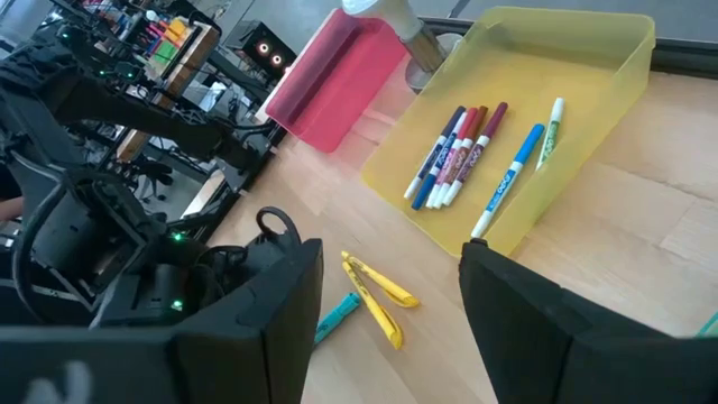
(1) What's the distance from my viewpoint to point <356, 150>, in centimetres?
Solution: It's 57.6cm away.
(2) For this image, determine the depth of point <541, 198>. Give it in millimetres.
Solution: Somewhere near 326mm.
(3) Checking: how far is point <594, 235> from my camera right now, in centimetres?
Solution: Estimated at 30.7cm.
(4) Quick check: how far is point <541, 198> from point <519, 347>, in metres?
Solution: About 0.288m, straight-line.
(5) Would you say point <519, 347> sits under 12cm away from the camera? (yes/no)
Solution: Yes
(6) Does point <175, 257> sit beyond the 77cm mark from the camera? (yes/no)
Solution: No
